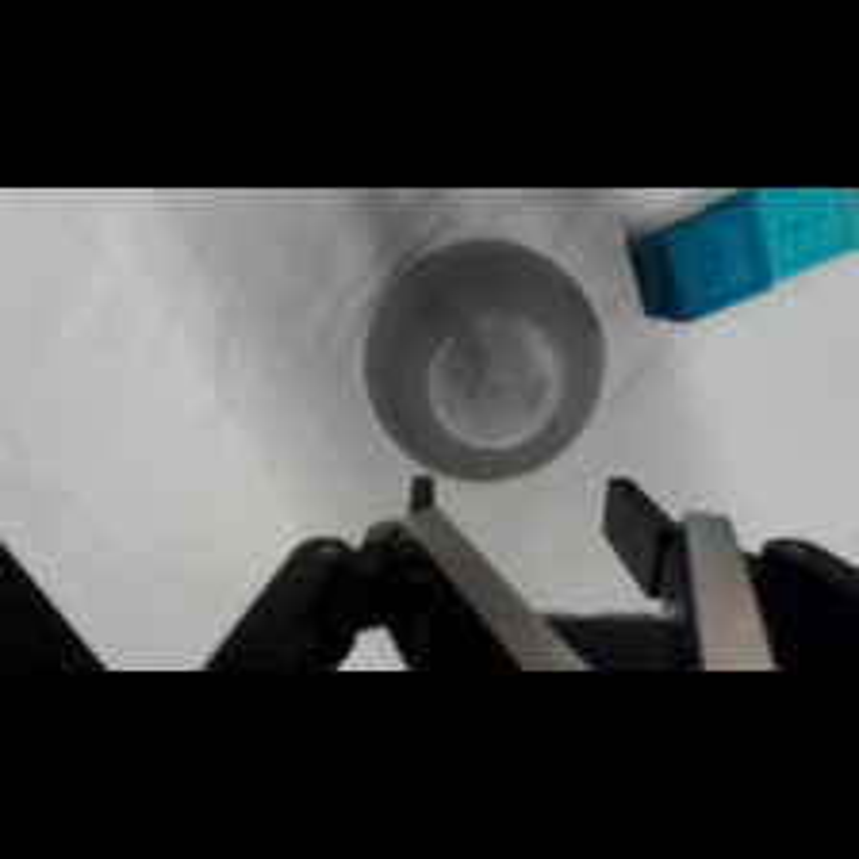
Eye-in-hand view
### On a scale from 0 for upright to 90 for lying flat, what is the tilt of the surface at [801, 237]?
~86 degrees

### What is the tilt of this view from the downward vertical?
~17 degrees

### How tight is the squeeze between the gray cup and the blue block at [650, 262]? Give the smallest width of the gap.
~0.040 m

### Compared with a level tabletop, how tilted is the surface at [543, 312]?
~43 degrees

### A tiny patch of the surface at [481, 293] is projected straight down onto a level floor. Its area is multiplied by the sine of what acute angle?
~47 degrees

